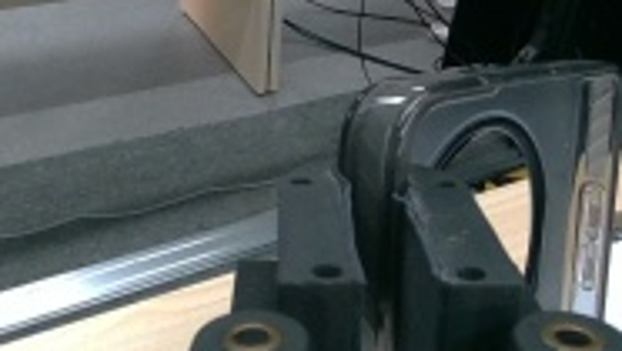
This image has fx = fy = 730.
i need the depth for pixel (255, 51)
[A] 1.86 m [B] 1.07 m

A

Is distance camera to pixel (399, 111) smaller than 0.06 m?
[A] No [B] Yes

A

Could you check which is nearer to the camera, pixel (21, 138) or pixel (28, 299)?
[A] pixel (21, 138) [B] pixel (28, 299)

B

